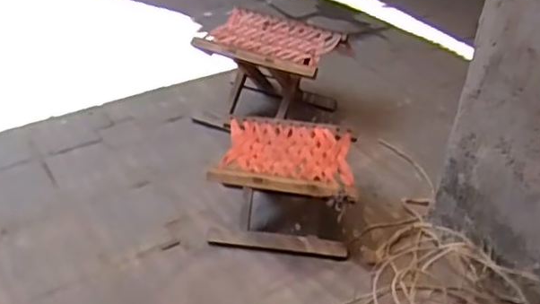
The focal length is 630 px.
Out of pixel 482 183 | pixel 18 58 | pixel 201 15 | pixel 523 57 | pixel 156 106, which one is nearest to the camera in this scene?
pixel 523 57

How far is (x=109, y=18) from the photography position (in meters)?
2.31

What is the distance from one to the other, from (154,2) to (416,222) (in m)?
1.51

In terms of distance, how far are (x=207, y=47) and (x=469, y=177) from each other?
0.69 meters

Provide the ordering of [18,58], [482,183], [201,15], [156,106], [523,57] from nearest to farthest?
[523,57] → [482,183] → [156,106] → [18,58] → [201,15]

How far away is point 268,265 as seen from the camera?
4.167 feet

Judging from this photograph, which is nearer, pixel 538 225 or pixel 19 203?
pixel 538 225

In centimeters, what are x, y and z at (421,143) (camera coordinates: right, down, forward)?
(40.4, -2.4, 169.0)

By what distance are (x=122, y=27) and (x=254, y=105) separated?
77.3 cm

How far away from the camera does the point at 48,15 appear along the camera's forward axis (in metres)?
2.34

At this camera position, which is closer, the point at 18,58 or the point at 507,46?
the point at 507,46

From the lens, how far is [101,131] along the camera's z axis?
1.63 m

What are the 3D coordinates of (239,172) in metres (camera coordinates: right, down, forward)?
(-0.059, 0.039, 1.190)

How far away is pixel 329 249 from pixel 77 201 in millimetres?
551

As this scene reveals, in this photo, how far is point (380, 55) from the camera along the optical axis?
2.10 metres

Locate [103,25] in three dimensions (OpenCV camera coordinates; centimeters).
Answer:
(-60.9, -46.3, 228.9)

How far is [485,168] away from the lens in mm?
1213

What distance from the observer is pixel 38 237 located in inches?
50.17

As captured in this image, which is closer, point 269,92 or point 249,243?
point 249,243

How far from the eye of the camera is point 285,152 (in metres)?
1.28

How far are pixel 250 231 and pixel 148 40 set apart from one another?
3.712ft

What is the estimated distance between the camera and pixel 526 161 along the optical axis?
3.708 feet

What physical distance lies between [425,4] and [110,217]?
1780 millimetres
